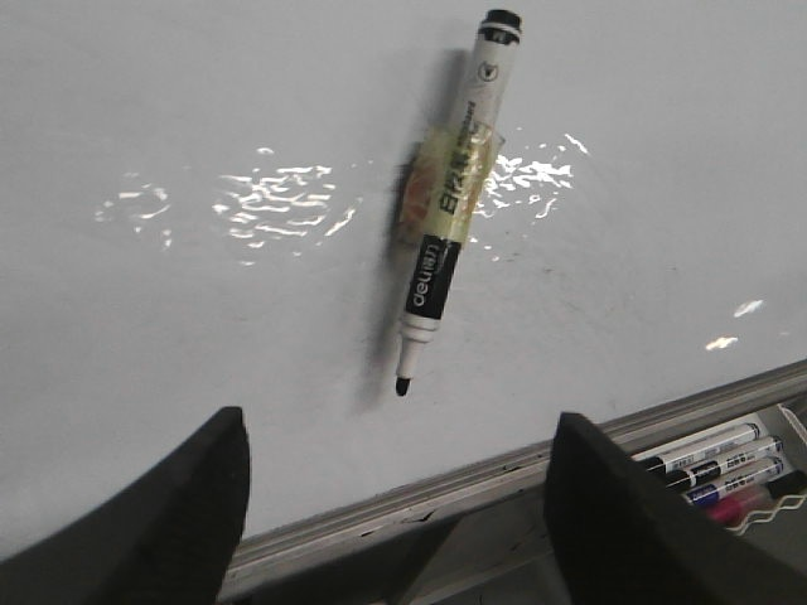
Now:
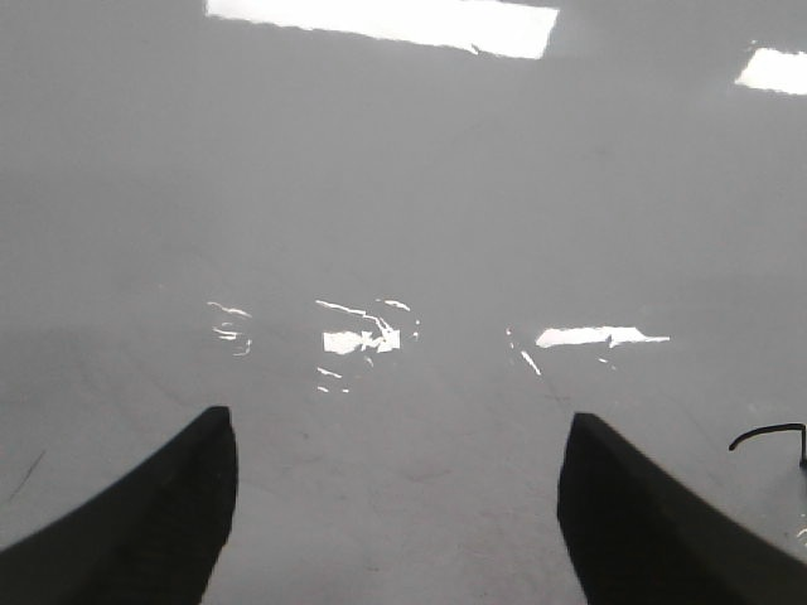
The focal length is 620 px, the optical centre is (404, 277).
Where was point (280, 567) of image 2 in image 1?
[131, 318]
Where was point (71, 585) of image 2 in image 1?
on the gripper
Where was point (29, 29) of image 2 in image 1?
out of view
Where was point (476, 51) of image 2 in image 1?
out of view
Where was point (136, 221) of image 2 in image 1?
out of view
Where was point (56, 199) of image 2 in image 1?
out of view
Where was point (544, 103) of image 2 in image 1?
out of view
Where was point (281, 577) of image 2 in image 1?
[135, 328]
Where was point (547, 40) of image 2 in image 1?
out of view
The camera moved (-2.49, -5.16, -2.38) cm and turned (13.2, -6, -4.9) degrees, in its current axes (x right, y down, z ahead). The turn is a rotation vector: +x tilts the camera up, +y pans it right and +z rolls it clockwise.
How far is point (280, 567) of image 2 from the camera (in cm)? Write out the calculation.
Match in image 1: (131, 318)
Lens distortion: small
Without the rotation = (131, 318) rotated by (-13.2, 6, 4.9) degrees = (188, 440)
Shift in y = 440 - 567 = -127 px
Pixels from centre = 440 - 277 = 163 px
Depth = (focal length * move down - pixels from centre * move ahead) / shift = (620 * (-5.16) - 163 * (-2.38)) / (-127) = (-3199.2 - (-387.94)) / (-127) = -2811.26 / (-127) = 22.1 cm
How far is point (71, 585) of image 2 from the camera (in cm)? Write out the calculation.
Match in image 1: it moves with the camera, so can't triangulate
Estimated depth ~ 6.1 cm
